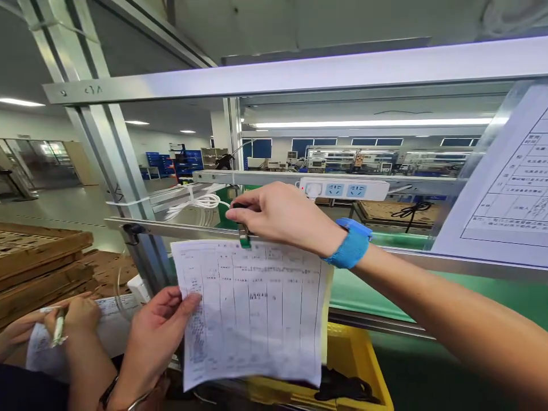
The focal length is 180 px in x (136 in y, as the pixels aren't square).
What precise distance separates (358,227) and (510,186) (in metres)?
0.147

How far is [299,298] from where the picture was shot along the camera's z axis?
0.844 ft

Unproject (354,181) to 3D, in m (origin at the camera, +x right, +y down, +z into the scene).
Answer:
(0.162, -0.063, 0.359)

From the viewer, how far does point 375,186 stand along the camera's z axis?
0.345 meters

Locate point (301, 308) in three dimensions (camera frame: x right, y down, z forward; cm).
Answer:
(4.1, 20.1, 26.2)

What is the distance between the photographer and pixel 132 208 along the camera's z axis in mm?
292

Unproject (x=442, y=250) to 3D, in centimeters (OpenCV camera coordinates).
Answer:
(18.4, 6.4, 19.3)

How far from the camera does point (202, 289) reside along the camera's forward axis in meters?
0.266

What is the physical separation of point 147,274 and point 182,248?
20.0cm

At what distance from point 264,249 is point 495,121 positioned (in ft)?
0.881

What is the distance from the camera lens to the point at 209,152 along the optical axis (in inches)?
177.78

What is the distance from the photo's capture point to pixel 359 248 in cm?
13.6

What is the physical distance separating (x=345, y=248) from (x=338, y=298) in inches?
10.47

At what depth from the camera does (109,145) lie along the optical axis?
24.1 cm

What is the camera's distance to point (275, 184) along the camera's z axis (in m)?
0.178

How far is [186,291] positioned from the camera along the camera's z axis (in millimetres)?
261
